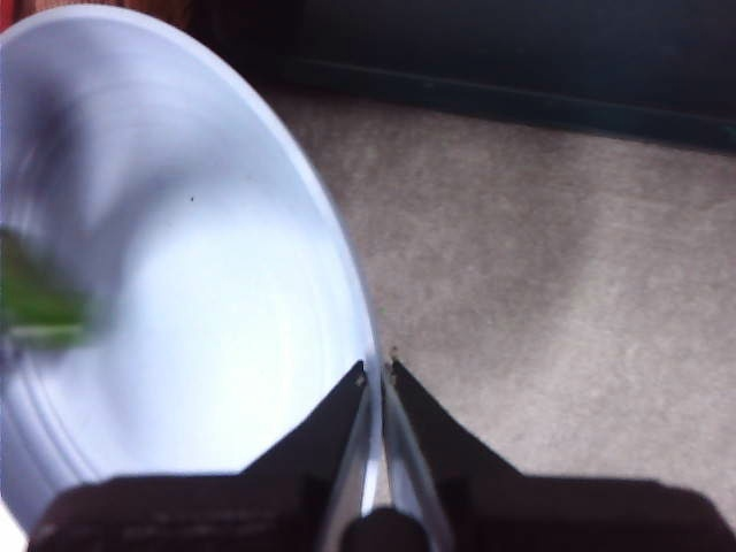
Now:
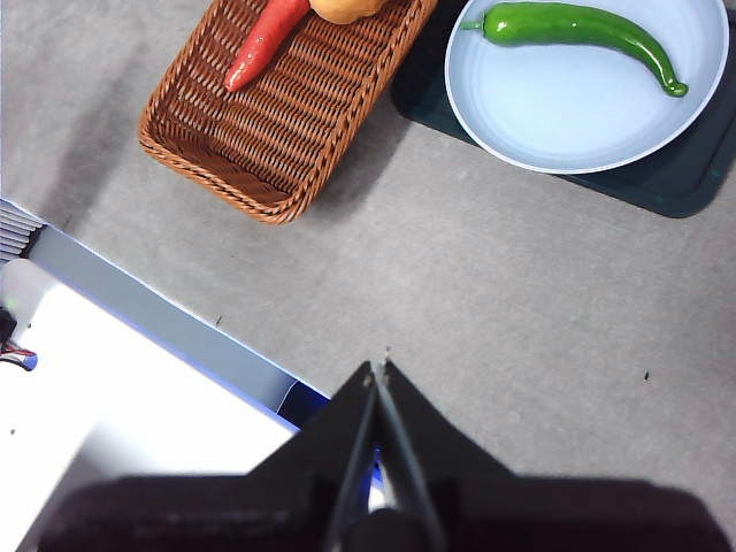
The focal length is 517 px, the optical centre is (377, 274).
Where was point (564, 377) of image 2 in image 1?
hidden
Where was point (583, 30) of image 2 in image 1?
out of view
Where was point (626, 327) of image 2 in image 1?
[701, 395]
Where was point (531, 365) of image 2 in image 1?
hidden
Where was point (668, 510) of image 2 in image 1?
on the gripper
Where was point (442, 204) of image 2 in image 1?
hidden
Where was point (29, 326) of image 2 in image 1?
out of view
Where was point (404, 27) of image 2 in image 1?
out of view
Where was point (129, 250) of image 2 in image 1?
out of view
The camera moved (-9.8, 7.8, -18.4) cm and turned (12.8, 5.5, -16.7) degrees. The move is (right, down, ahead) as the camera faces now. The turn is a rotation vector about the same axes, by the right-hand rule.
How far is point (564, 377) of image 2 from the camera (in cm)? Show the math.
Same point in image 1: hidden, so can't triangulate
Depth ≈ 37.0 cm
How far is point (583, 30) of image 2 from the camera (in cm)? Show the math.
Same point in image 1: out of view, so can't triangulate
Depth ≈ 38.9 cm
